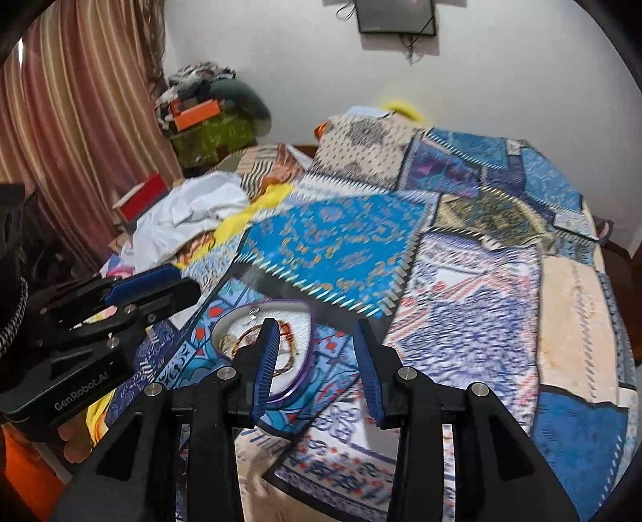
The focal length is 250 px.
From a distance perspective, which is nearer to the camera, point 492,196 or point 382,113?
point 492,196

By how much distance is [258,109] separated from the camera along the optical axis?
1378mm

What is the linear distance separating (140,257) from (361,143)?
701 millimetres

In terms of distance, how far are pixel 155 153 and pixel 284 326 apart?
69.46 inches

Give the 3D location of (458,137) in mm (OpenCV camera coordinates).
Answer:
(434, -381, 573)

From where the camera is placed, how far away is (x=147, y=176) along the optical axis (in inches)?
54.50

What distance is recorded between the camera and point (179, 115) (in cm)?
111.5

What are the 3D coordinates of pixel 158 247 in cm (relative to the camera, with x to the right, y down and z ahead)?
(-45.1, -5.2, 62.7)

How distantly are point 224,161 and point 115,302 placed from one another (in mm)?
1120

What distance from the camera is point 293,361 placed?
19.8 cm

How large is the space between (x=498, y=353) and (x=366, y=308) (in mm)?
142

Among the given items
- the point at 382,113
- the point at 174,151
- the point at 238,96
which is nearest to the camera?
the point at 382,113

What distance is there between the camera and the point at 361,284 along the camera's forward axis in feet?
0.888

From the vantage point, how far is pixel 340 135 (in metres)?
0.557

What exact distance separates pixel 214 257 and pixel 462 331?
32.1cm

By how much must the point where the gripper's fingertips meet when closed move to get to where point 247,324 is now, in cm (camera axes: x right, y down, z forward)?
(-6.4, 2.1, 10.2)

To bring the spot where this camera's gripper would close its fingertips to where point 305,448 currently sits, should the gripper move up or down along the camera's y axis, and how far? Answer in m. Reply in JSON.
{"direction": "down", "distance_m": 0.084}

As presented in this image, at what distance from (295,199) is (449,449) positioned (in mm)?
523

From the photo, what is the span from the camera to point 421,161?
0.519m

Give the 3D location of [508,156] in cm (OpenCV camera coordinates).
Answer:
(55.9, -31.0, 49.1)

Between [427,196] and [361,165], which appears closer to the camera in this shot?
[427,196]

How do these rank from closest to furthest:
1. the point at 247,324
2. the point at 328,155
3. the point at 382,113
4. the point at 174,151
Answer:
the point at 247,324 → the point at 328,155 → the point at 382,113 → the point at 174,151

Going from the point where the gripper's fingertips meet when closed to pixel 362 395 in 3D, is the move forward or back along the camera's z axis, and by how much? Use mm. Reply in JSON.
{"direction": "forward", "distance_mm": 28}

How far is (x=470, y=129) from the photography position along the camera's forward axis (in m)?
1.003

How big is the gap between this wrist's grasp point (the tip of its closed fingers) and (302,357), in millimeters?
80

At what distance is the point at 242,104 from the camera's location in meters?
1.300
